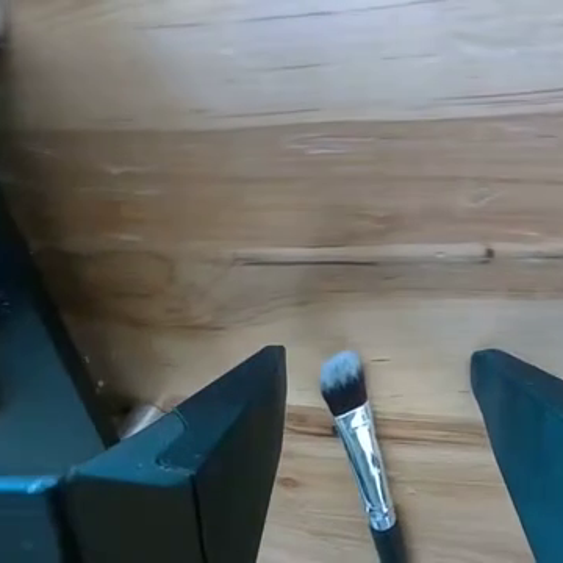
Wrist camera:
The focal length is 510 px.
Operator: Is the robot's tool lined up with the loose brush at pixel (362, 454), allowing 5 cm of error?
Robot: Yes
